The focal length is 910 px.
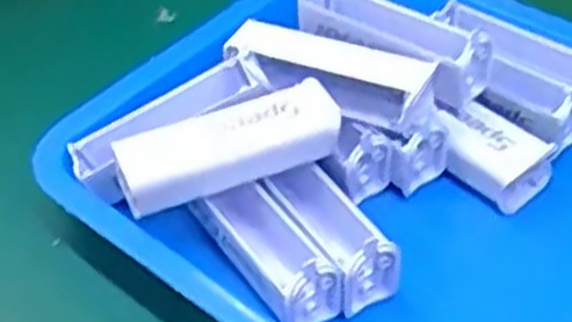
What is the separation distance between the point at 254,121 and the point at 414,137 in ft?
0.254

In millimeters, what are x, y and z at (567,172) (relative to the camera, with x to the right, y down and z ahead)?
(147, 6, 489)

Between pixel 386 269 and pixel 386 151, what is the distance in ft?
0.214

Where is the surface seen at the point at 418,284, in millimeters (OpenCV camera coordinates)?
(67, 63, 469)

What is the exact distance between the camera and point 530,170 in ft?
1.474

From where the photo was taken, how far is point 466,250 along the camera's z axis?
0.472 metres

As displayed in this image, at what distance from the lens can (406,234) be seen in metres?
0.465

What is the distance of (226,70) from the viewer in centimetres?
44.8

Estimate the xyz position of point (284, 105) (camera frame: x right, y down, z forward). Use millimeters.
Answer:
(-1, -25, 420)

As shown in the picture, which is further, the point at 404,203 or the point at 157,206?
the point at 404,203

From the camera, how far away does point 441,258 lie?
470 mm

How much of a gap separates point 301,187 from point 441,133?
0.075 metres

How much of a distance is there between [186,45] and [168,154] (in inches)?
4.42

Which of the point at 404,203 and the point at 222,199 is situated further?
the point at 404,203

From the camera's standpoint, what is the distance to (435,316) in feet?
1.545

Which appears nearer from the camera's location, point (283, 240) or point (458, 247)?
point (283, 240)

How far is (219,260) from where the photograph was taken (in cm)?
41.7

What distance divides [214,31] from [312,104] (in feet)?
0.354

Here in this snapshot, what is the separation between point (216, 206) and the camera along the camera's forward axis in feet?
1.364

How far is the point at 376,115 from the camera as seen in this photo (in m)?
0.449

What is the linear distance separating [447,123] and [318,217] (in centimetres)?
7.8
